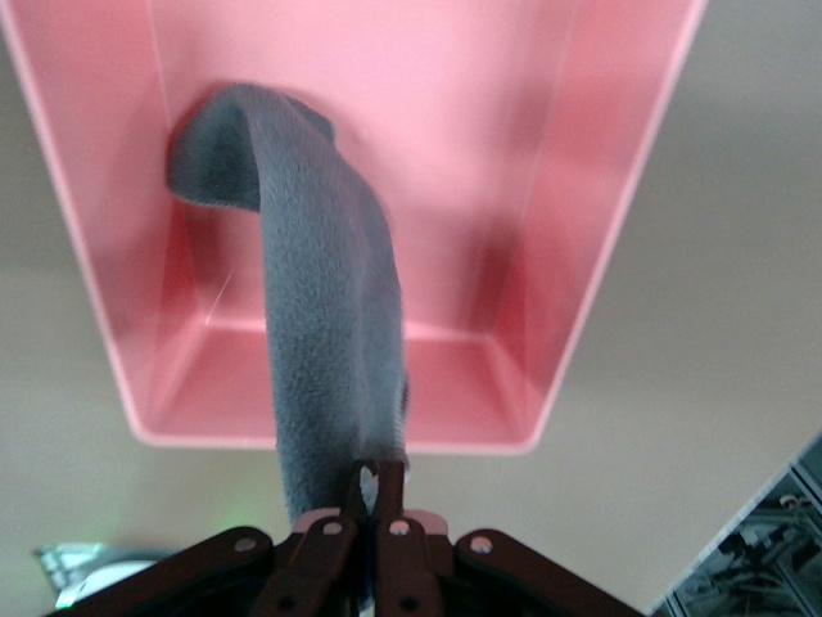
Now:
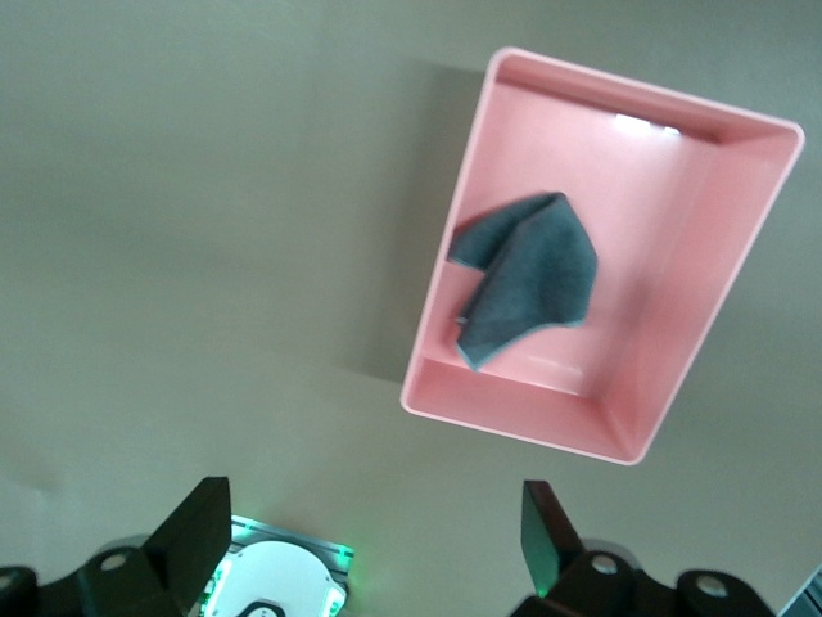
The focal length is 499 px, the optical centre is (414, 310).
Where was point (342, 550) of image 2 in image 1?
hidden
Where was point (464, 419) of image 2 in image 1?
[246, 438]
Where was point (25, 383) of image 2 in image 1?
out of view
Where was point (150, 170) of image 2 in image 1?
out of view
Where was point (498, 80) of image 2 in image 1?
out of view
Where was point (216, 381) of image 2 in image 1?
out of view
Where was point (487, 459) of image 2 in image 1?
hidden
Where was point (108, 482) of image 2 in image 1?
out of view
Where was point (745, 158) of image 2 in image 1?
out of view
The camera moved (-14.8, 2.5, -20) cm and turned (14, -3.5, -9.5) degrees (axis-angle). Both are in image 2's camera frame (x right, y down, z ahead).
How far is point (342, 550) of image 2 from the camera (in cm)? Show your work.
Same point in image 1: hidden, so can't triangulate
Estimated depth ≈ 68.0 cm
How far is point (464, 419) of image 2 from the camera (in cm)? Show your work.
Same point in image 1: (246, 438)
Lens distortion: small
With the camera's turn undone = (246, 438) rotated by (-14, 3.5, 9.5) degrees = (235, 544)
Parallax in x = 235 − 464 = -229 px
Pixels from centre = 235 − 414 = -179 px
Depth = (focal length × move right − pixels from centre × move ahead) / parallax = (499 × (-14.8) − (-179) × (-20)) / (-229) = (-7385.2 − 3580) / (-229) = -10965.2 / (-229) = 47.9 cm
